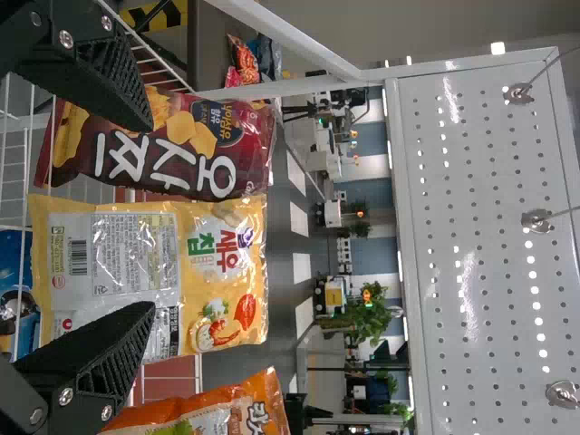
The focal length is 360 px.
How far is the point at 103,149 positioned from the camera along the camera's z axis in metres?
0.36

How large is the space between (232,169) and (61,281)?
0.689 ft

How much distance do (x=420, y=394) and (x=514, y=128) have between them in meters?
0.31

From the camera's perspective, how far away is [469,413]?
0.37 m

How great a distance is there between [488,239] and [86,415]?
39.0 cm

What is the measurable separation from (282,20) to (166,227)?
0.754 feet

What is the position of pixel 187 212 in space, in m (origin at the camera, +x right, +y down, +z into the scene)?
(-0.113, -0.003, 0.379)

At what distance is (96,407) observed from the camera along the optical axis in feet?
0.36

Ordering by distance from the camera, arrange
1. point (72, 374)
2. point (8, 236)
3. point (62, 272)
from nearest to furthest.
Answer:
point (72, 374)
point (62, 272)
point (8, 236)

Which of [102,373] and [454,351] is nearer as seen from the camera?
[102,373]

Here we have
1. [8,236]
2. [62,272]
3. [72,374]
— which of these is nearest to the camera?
[72,374]

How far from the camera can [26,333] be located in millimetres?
399

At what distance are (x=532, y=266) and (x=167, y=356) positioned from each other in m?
0.39

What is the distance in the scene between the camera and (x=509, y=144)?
1.278 ft

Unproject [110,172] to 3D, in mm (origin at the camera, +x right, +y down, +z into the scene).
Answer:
(-188, -44, 364)

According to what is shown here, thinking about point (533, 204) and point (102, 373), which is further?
point (533, 204)

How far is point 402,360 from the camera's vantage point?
17.181 feet

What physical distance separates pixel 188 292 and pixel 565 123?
1.443 feet

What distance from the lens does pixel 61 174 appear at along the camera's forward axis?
357mm

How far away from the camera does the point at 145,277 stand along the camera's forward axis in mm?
343

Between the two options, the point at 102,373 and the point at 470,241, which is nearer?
the point at 102,373

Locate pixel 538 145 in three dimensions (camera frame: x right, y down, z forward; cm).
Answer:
(26.5, -7.6, 38.4)

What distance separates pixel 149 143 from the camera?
1.245ft
